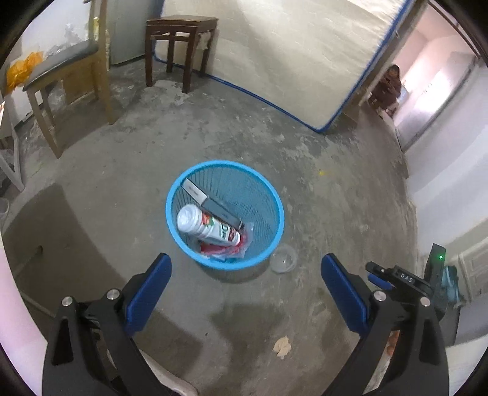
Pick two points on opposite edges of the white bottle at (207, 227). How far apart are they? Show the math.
Real size ~ 5.8 cm
Opposite edges: (201, 240), (214, 217)
Size in pixels = sqrt((214 - 201)**2 + (240 - 217)**2) = 26 px
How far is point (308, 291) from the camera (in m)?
0.543
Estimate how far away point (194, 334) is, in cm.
39.7
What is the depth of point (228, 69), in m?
0.919
